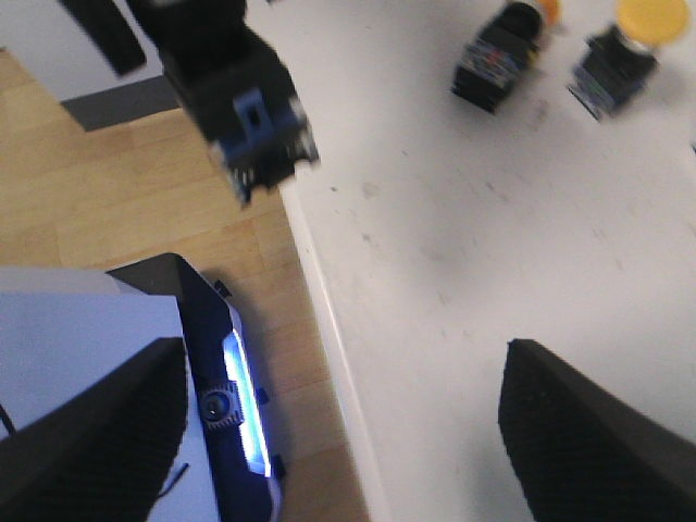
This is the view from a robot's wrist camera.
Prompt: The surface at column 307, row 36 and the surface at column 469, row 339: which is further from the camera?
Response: the surface at column 307, row 36

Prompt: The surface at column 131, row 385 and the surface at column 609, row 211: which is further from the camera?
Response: the surface at column 609, row 211

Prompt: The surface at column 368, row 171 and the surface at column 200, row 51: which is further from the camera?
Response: the surface at column 368, row 171

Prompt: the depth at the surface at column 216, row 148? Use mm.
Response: 152 millimeters

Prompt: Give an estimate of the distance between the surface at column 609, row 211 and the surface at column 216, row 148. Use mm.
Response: 278 millimeters

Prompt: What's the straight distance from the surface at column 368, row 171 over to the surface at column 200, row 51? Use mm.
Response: 222 millimeters

